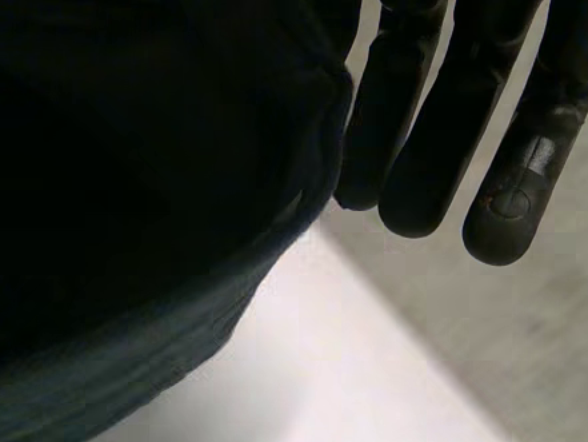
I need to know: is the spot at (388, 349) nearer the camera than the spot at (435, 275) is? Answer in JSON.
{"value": true}

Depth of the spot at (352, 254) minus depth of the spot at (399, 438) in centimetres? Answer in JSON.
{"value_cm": 22.8}

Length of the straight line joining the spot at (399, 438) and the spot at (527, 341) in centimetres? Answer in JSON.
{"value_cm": 24.1}

